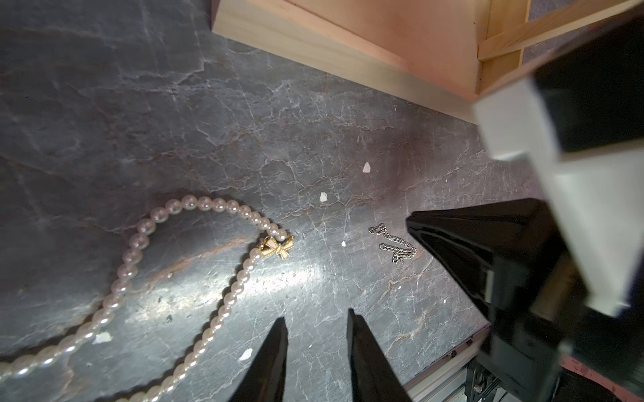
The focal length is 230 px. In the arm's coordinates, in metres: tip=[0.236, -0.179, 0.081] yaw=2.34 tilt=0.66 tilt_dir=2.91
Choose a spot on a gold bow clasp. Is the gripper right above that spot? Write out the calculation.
Gold bow clasp: pixel (271, 247)
Where the gripper would land: (263, 267)
Error right in the picture: about 0.005 m
Error up in the picture: about 0.014 m
Picture right, in the arm's axes = (cos(yaw), sin(yaw)) = (cos(2.34), sin(2.34)) = (-0.696, 0.718)
Picture up, in the arm's axes = (-sin(yaw), cos(yaw)) = (-0.718, -0.696)
Move = error right * picture right + error up * picture up = 0.005 * (-0.696, 0.718) + 0.014 * (-0.718, -0.696) = (-0.014, -0.006) m
Target = tip + move = (0.236, -0.179) + (-0.014, -0.006) = (0.222, -0.185) m
Length of the move = sqrt((-0.014)^2 + (-0.006)^2) = 0.015 m
Lined up (within 0.02 m)? 0.015 < 0.02, so yes
